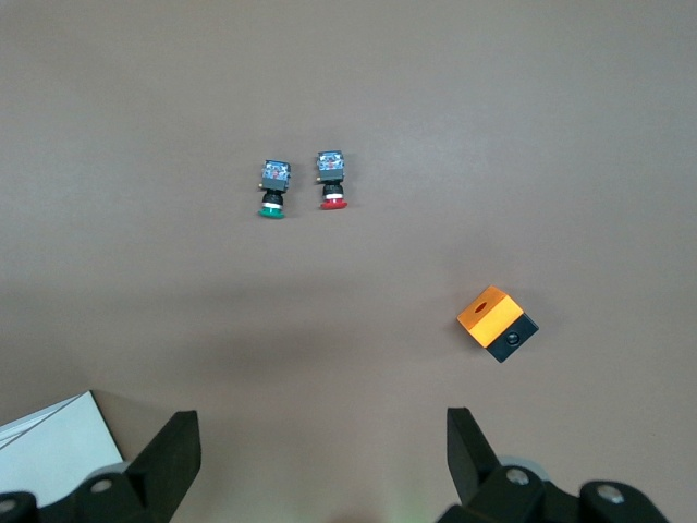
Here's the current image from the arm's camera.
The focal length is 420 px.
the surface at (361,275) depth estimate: 25 inches
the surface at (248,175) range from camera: 24 inches
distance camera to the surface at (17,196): 25 inches
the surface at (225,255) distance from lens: 25 inches
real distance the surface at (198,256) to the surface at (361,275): 10 inches
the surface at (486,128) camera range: 24 inches
